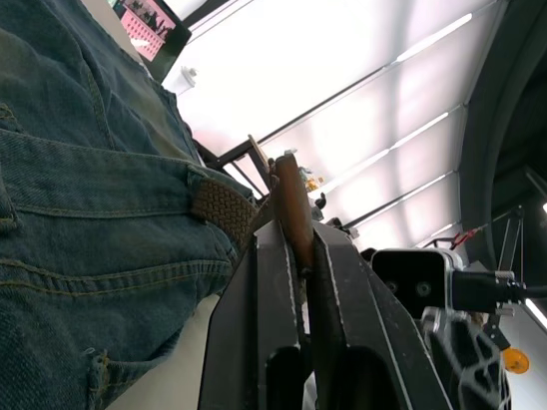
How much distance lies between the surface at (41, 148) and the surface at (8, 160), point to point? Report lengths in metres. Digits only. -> 0.025
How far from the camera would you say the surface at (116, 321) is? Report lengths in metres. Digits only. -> 0.177
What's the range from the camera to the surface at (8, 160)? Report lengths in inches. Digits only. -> 6.4
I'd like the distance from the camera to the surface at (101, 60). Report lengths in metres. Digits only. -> 0.375
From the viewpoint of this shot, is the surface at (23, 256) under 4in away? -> No.
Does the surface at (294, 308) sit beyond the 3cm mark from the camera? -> Yes.
